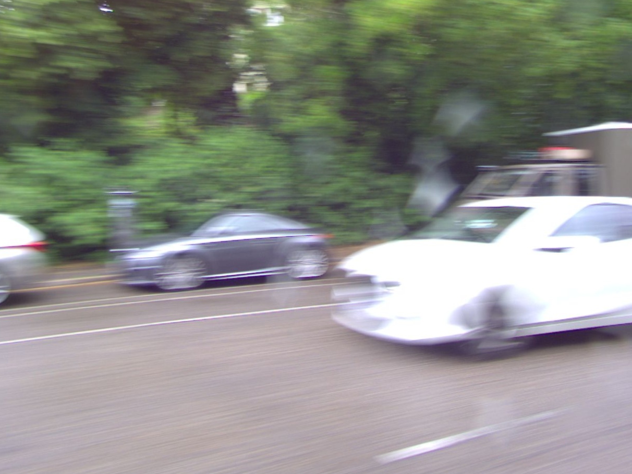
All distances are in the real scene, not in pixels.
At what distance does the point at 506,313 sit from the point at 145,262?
5.76 meters

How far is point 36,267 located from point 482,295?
21.0ft

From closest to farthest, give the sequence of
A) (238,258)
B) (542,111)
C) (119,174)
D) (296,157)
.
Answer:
(238,258) < (119,174) < (296,157) < (542,111)

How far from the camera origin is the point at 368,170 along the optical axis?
15.1m

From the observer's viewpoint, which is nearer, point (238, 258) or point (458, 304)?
point (458, 304)

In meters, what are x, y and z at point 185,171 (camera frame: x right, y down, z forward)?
(-3.26, -1.57, 12.52)

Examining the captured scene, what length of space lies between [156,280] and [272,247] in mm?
2180

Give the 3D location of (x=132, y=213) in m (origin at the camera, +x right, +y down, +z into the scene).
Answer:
(-4.62, -0.56, 12.57)

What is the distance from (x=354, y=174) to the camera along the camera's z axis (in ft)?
54.1

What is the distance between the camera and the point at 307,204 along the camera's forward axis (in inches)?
584

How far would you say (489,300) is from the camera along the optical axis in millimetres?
5201

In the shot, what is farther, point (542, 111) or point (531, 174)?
point (542, 111)

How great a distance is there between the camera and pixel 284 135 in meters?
16.1

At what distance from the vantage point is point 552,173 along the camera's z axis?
12.2 m

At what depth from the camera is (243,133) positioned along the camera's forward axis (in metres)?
14.0

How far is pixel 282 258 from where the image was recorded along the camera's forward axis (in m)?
9.83

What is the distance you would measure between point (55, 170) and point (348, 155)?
815 centimetres

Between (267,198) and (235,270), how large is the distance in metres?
4.42

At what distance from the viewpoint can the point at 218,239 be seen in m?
9.05

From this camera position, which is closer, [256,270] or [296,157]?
[256,270]

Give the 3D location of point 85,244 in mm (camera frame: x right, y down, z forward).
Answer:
(-5639, 169, 12142)

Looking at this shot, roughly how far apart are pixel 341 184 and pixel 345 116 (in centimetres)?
241

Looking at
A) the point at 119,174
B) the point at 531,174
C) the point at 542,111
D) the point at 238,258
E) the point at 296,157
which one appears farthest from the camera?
the point at 542,111
